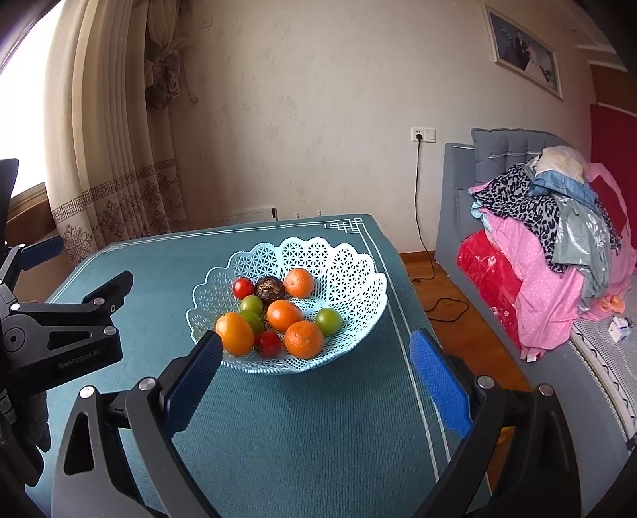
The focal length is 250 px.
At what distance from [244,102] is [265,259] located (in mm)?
1270

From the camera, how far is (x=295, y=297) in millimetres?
313

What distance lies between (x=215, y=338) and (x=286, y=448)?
13.3 centimetres

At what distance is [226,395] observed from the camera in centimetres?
20.6

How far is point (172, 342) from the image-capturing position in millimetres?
264

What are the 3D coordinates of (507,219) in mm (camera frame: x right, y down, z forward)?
(981, -224, 964)

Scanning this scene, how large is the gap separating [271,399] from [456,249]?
5.106 feet

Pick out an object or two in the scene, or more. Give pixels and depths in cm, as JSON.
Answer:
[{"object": "dark round fruit", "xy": [270, 289], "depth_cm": 30.5}, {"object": "grey sofa", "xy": [506, 152], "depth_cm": 110.4}]

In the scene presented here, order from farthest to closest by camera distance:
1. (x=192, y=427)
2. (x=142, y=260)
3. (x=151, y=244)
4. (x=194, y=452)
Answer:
1. (x=151, y=244)
2. (x=142, y=260)
3. (x=192, y=427)
4. (x=194, y=452)

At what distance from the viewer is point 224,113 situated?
3.829 ft

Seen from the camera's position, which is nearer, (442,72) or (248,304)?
(248,304)

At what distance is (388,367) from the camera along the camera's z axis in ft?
0.745

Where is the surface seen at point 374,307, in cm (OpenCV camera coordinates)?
(6.0, 4.6, 24.6)

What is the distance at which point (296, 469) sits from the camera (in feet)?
0.467

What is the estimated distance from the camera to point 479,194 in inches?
46.54

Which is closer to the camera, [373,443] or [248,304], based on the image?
[373,443]

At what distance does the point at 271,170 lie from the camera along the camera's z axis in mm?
1372

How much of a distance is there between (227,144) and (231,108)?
0.227m
